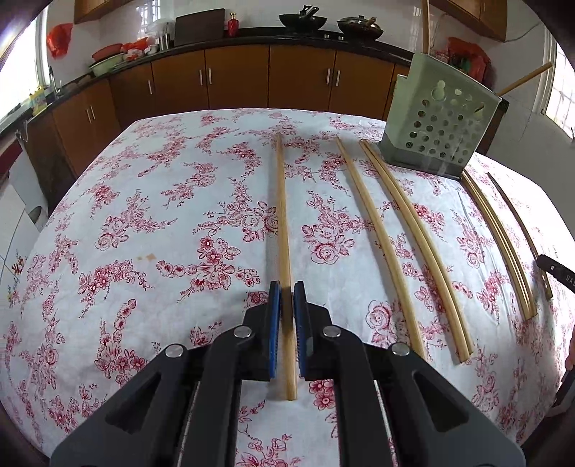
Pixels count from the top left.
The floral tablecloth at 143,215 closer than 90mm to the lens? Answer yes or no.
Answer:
No
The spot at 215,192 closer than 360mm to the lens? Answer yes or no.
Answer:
Yes
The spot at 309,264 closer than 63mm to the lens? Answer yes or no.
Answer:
No
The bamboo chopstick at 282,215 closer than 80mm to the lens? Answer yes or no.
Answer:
No
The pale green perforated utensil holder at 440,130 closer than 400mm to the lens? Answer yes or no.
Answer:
Yes
